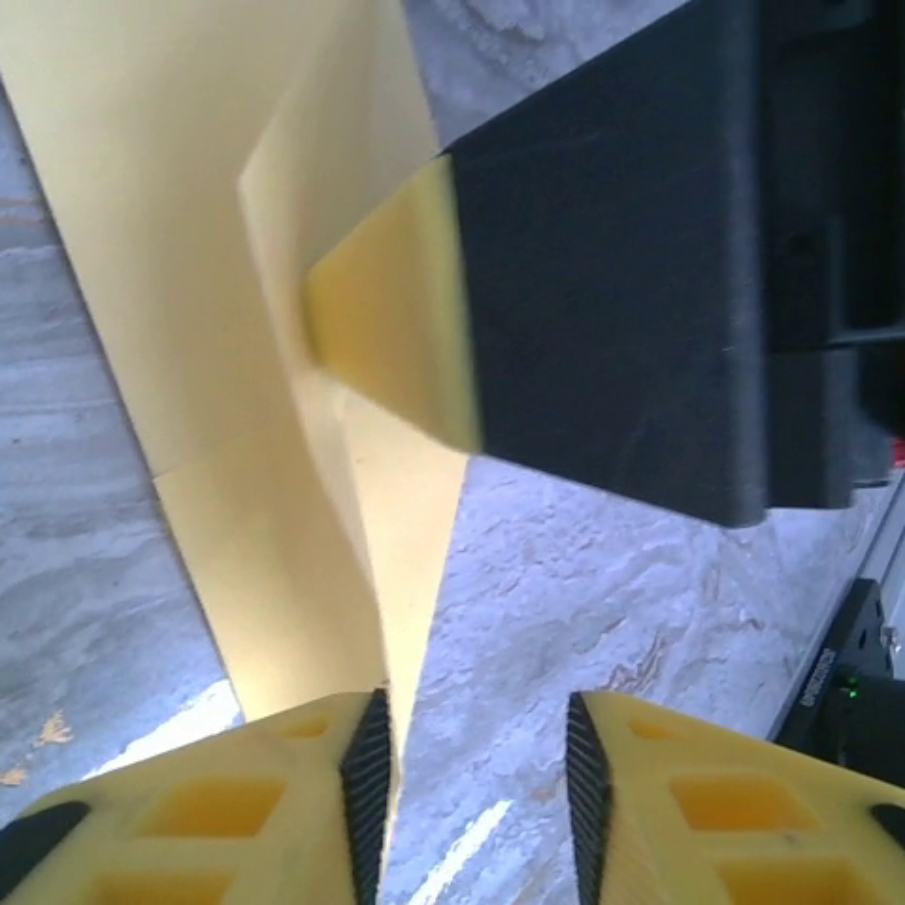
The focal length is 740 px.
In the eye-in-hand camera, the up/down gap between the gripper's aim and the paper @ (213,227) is 51 mm up.
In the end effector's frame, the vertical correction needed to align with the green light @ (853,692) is 170 mm down.
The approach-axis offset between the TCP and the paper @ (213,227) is 67 mm.
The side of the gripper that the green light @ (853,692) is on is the right.
